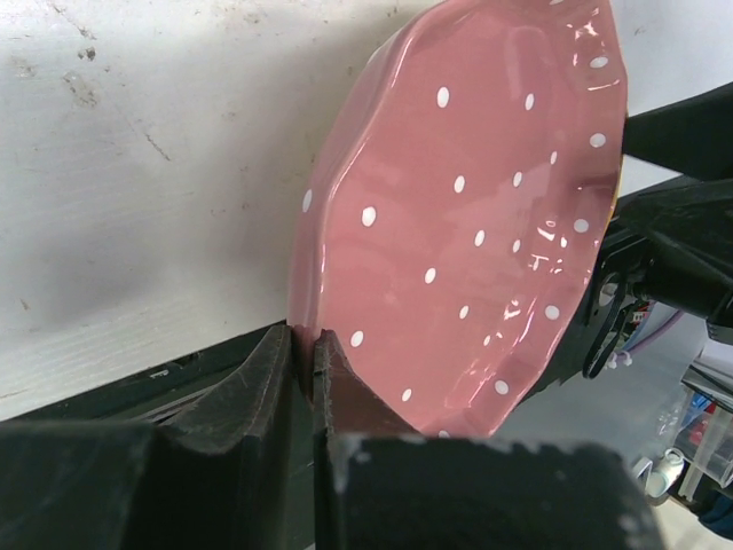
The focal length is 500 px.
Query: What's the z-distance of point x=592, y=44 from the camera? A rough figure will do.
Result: 8 in.
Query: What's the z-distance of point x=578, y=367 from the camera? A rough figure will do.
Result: 19 in.
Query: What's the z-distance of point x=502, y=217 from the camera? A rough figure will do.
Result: 8 in.
